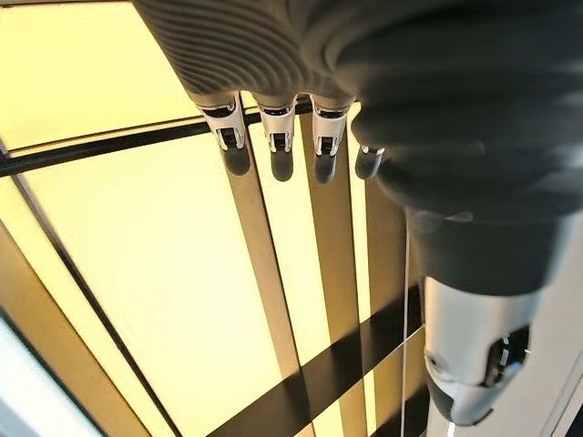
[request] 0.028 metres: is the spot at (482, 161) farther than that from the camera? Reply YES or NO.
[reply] YES
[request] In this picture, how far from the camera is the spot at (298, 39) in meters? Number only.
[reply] 0.072
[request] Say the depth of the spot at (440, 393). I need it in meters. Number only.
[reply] 0.086
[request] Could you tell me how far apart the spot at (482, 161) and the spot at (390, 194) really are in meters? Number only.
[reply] 0.020
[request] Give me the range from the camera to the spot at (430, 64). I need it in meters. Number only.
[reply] 0.057
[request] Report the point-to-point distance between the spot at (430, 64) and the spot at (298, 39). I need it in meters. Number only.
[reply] 0.034
